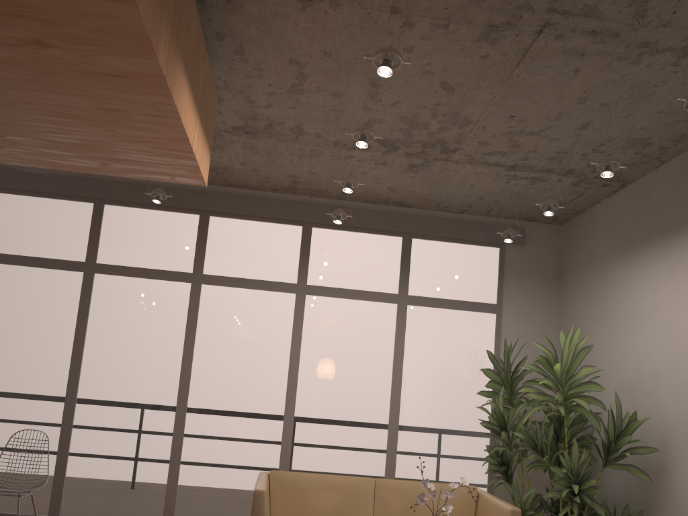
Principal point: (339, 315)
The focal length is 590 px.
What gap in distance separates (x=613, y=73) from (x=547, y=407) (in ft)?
7.59

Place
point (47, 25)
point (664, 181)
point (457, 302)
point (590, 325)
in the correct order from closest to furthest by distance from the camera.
point (47, 25) < point (664, 181) < point (590, 325) < point (457, 302)

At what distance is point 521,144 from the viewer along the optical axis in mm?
4419

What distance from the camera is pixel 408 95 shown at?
3852 millimetres

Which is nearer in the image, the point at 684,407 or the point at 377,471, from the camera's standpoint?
the point at 684,407

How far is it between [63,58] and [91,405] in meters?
3.96

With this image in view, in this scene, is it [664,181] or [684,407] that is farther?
[664,181]

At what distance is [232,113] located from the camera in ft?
14.2

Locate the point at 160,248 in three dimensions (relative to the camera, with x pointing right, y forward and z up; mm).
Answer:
(-1751, 5787, 657)

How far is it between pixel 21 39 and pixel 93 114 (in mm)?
581

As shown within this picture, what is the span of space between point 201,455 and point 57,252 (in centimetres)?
239

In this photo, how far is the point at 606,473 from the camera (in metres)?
4.91

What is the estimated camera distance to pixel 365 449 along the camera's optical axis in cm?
573

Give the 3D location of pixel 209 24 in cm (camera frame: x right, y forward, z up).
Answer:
(-72, 328, 161)

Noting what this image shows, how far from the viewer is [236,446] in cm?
562

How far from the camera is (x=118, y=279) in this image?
5715mm

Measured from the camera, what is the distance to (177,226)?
5.83m

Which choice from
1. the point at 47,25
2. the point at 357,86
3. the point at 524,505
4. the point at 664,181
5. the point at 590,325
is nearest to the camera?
the point at 47,25

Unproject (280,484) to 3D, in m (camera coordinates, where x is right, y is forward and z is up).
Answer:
(-0.44, 4.42, -1.26)

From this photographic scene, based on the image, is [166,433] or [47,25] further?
[166,433]

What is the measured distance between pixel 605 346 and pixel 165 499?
13.7 feet

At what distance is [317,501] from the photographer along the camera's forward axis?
14.4 ft

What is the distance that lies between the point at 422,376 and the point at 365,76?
10.2 ft
